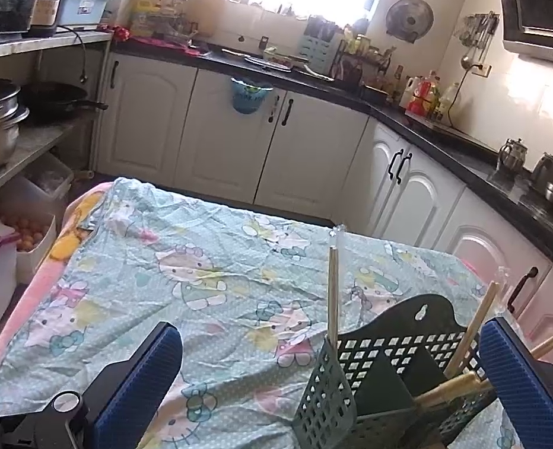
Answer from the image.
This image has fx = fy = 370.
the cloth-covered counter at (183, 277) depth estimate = 47 centimeters.
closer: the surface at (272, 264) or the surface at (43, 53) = The surface at (272, 264).
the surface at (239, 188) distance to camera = 178 centimeters.
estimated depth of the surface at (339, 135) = 169 centimeters.
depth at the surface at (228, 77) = 150 centimeters.
